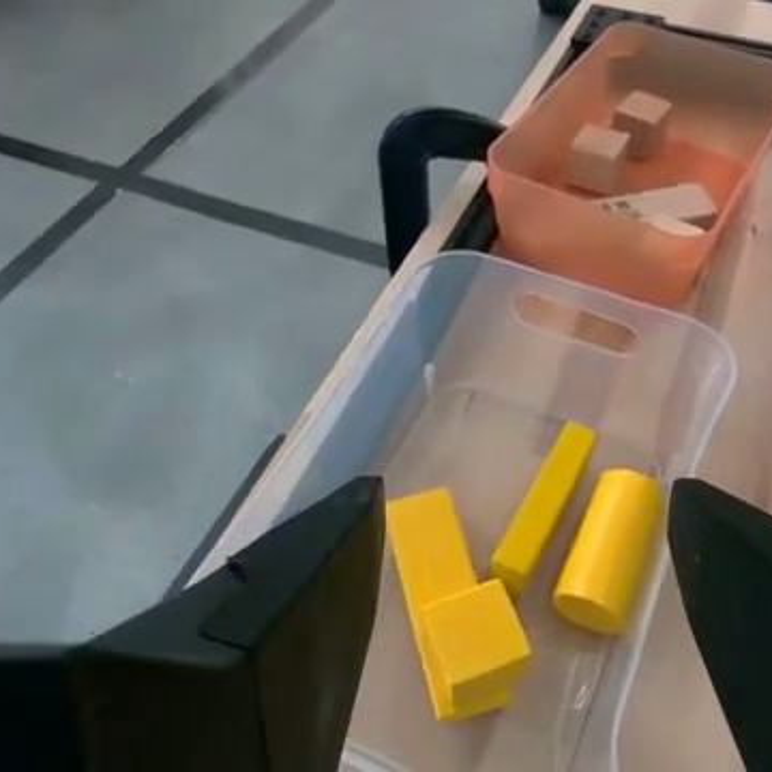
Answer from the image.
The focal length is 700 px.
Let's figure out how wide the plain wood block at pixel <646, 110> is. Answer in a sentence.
To grasp the plain wood block at pixel <646, 110>, the gripper must open about 3.6 centimeters.
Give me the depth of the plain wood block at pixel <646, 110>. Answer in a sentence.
The camera's distance to the plain wood block at pixel <646, 110> comes out to 46.0 centimeters.
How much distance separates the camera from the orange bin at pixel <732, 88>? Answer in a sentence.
The estimated depth of the orange bin at pixel <732, 88> from the camera is 45.1 centimeters.
